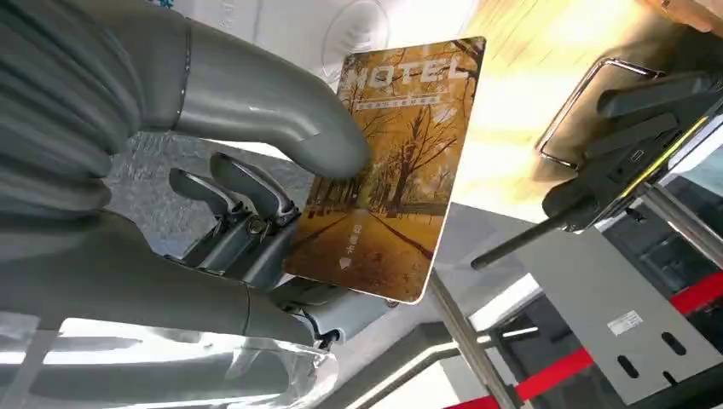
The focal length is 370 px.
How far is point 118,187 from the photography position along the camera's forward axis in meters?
1.079

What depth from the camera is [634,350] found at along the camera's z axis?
83.0 cm

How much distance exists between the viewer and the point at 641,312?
2.807 feet

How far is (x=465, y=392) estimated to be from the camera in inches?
112.56

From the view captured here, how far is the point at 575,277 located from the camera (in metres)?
0.985

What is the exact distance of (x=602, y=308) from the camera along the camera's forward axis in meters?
0.909
